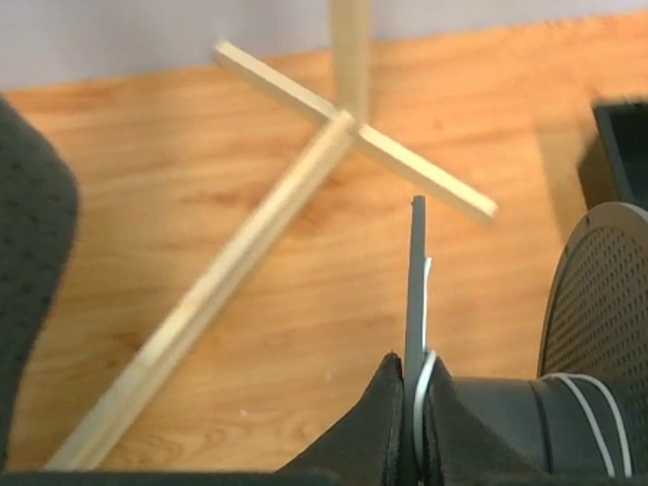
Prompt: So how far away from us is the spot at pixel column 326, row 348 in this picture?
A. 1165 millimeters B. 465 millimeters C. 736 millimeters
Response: B. 465 millimeters

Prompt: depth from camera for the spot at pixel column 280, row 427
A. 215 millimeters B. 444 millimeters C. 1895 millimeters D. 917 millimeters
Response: B. 444 millimeters

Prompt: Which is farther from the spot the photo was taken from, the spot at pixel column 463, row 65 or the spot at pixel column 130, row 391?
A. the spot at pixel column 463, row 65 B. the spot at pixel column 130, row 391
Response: A. the spot at pixel column 463, row 65

